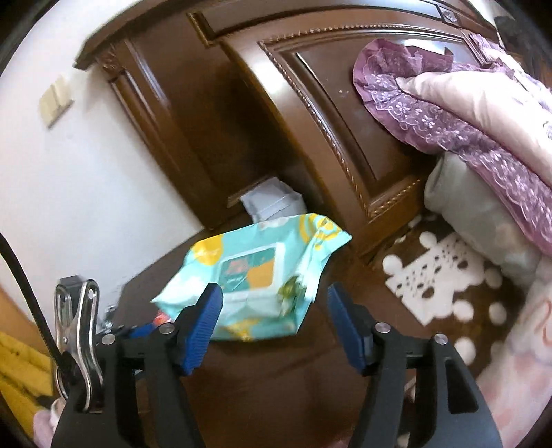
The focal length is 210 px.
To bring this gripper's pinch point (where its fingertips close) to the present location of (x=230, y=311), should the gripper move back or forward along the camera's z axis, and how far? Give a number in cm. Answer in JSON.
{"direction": "forward", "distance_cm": 5.1}

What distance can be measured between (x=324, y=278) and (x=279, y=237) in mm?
64

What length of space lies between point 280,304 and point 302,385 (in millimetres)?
71

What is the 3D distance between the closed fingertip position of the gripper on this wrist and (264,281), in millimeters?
72

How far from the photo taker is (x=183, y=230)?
0.411 metres

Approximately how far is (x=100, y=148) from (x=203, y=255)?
0.983 feet

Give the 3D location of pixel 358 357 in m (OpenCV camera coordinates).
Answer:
(0.030, 0.045, 0.063)

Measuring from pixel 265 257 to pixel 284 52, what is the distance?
25.8 centimetres

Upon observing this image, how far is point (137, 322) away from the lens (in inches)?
11.36

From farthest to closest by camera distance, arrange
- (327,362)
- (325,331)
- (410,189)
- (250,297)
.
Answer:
(410,189), (250,297), (325,331), (327,362)

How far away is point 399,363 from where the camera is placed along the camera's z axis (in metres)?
0.051

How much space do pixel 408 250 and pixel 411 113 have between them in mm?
182

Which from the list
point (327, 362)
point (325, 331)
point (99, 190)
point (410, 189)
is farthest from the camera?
point (99, 190)

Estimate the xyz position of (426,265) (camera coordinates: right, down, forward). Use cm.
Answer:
(18.9, 4.3, 21.6)

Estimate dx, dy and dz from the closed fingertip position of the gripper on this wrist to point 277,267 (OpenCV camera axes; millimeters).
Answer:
(1, -2, 76)

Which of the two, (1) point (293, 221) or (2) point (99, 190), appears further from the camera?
(2) point (99, 190)

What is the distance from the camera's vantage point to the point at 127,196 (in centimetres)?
34.2

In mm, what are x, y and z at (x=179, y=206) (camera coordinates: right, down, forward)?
(-188, -48, 386)

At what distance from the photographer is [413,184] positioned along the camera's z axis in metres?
0.240

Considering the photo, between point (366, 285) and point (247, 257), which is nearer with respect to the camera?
point (366, 285)

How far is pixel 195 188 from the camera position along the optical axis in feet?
1.134

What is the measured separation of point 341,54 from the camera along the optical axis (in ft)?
0.674

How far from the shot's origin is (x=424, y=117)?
18.8cm

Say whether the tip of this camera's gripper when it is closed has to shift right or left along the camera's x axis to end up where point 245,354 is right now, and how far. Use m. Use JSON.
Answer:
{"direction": "left", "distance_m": 0.029}

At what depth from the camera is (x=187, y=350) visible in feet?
0.210

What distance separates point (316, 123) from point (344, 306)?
20.6cm

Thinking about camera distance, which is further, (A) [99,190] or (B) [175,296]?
(A) [99,190]
